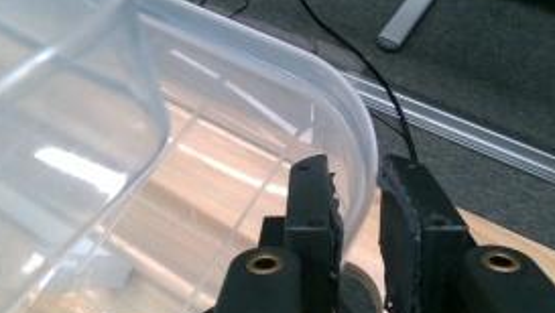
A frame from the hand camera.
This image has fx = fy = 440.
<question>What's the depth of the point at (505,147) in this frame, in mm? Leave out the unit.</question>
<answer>1062</answer>
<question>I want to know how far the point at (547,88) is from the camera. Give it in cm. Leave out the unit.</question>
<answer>114.9</answer>
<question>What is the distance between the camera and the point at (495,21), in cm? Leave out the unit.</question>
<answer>130.4</answer>
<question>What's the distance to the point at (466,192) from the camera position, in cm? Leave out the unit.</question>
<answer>101.7</answer>
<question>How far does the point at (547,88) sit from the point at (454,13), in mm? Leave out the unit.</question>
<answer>370</answer>
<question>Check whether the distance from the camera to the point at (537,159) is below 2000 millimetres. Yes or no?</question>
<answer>Yes.</answer>
